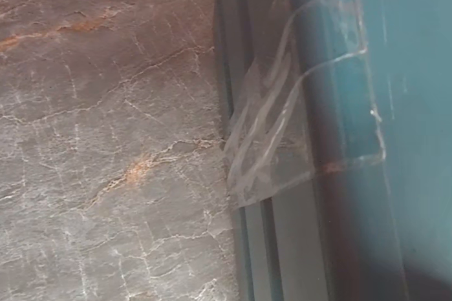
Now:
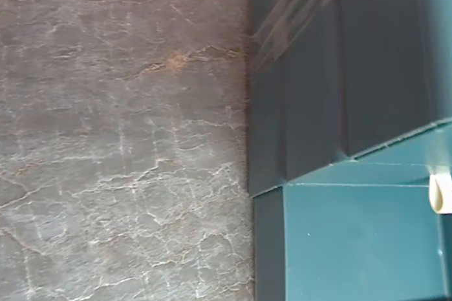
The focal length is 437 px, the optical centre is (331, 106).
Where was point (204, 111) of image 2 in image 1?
[178, 223]
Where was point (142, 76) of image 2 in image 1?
[100, 199]
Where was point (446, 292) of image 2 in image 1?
out of view
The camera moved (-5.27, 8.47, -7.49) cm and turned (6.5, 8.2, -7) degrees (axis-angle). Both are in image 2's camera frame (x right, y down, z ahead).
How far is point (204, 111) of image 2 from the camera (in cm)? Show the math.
Match in image 1: (178, 223)
Lens distortion: small, but non-square pixels can throw off triangulation
Estimated depth: about 33.5 cm
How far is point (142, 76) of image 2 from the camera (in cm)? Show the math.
Match in image 1: (100, 199)
Lens distortion: small, but non-square pixels can throw off triangulation
Estimated depth: about 32.0 cm
